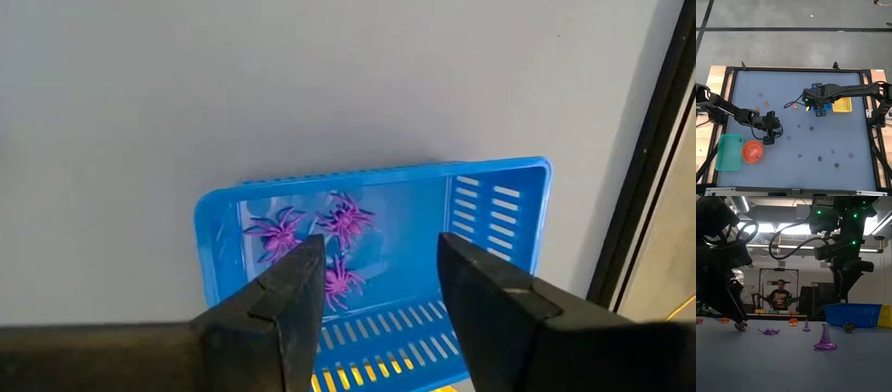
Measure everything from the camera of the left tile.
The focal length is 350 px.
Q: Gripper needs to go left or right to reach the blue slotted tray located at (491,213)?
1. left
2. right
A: 2
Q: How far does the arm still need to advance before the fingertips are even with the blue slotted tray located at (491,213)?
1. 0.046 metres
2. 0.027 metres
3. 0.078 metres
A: 3
